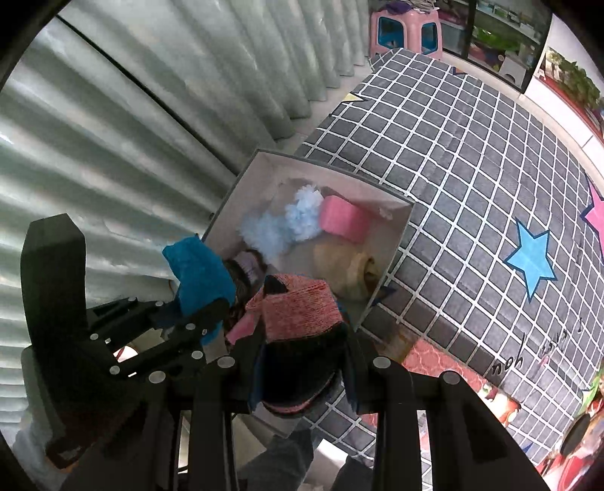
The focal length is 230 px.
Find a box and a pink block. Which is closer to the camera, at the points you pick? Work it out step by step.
Box: pixel (269, 183), depth ≈ 32.8 cm
Pink block: pixel (342, 219), depth ≈ 27.5 cm
Compare the depths: 27.5 < 32.8
Answer: pink block
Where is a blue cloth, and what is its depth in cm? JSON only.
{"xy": [204, 278], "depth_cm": 16.1}
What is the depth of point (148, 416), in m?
0.046
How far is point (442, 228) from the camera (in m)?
0.286
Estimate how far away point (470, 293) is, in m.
0.261
